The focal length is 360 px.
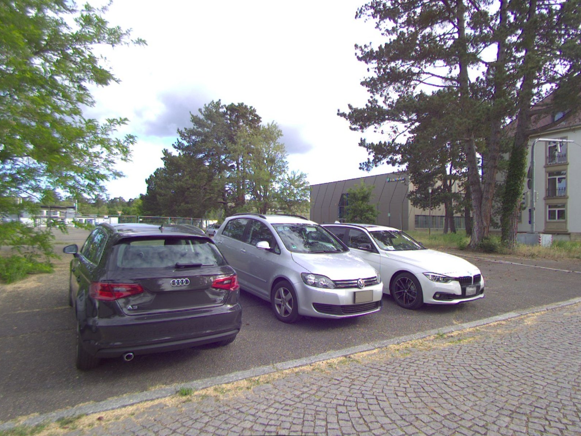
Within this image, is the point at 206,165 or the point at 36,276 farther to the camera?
the point at 206,165

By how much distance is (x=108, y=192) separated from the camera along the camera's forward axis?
1461 cm

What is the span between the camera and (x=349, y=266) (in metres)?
5.55

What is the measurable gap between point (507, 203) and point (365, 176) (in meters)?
47.2

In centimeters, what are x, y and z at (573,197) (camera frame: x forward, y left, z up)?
(3904, -3033, 216)

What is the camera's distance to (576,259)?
49.0 feet

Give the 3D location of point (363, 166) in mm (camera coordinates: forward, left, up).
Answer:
(21349, -4324, 2936)

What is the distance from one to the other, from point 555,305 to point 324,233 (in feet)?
16.5

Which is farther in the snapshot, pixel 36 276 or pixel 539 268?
pixel 539 268

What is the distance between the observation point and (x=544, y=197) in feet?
135

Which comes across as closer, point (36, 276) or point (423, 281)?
point (423, 281)

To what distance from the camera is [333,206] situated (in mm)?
73640

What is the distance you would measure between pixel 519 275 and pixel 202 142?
43.8 m

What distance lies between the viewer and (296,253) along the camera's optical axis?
18.5 ft

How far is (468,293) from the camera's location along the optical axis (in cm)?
653

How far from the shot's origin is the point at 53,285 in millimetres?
7167

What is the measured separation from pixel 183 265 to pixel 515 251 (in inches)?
712

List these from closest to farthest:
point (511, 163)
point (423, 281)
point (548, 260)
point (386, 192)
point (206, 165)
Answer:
point (423, 281) < point (548, 260) < point (511, 163) < point (206, 165) < point (386, 192)

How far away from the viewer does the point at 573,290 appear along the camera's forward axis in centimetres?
880

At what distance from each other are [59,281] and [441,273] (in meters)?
7.75

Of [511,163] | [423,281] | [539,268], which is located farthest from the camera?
[511,163]

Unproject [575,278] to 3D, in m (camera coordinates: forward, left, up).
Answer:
(10.47, -8.21, -1.67)

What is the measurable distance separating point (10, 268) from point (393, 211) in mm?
57604
